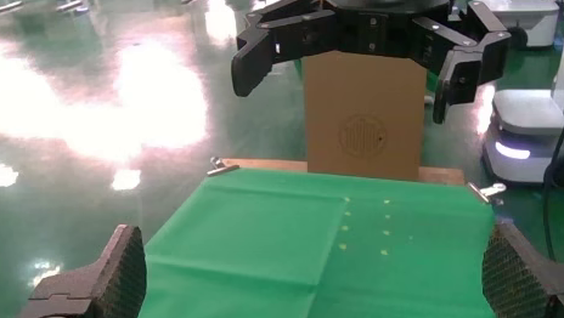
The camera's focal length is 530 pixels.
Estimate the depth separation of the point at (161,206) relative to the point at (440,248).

Roughly 165.0 centimeters.

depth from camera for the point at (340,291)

Approximately 82.8 centimeters.

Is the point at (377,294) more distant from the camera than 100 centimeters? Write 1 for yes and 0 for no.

0

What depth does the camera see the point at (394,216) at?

101.3 centimeters, roughly.

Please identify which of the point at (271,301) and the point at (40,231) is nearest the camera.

Closer: the point at (271,301)

